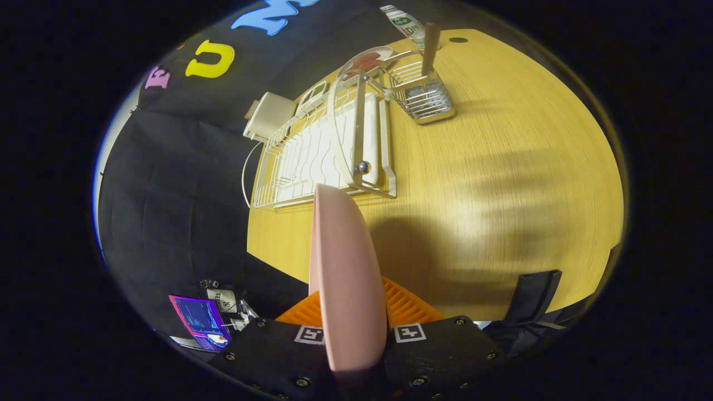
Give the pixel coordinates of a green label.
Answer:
(404, 21)

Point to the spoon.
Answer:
[429,47]

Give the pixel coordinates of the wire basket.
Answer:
(423, 94)

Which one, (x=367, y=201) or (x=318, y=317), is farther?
(x=367, y=201)

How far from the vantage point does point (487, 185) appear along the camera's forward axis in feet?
0.563

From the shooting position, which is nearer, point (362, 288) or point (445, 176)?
point (362, 288)

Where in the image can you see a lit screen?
[200,322]

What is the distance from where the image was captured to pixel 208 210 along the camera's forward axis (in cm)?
83.2

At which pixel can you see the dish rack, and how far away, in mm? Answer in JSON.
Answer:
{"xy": [323, 150], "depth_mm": 388}

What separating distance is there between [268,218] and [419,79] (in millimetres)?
595

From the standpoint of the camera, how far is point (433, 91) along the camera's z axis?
172 mm

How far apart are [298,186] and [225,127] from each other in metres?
0.961

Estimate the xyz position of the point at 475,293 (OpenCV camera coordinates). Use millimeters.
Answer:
(128, 109, 153)

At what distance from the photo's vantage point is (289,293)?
1.144m

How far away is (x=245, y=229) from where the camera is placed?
101.5 centimetres

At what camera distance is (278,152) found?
60.9cm

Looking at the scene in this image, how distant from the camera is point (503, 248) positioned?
0.481ft

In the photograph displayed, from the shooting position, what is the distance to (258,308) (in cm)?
91.7

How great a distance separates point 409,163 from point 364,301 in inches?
8.86

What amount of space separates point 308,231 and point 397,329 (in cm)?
34.1

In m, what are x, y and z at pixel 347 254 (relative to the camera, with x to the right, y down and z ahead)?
(-0.006, 0.026, 0.084)

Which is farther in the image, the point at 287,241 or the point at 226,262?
the point at 226,262

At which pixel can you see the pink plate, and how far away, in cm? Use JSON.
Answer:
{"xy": [346, 278], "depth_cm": 7.5}
